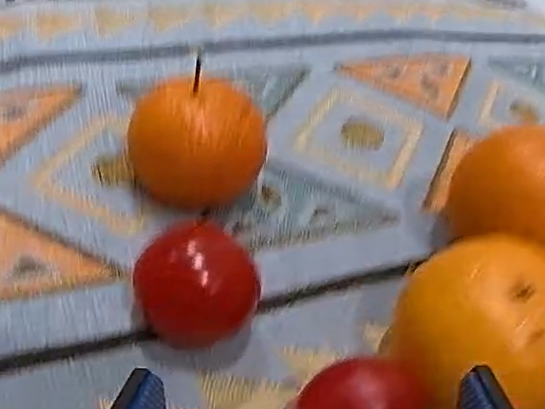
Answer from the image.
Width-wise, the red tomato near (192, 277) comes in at 3.1 cm.
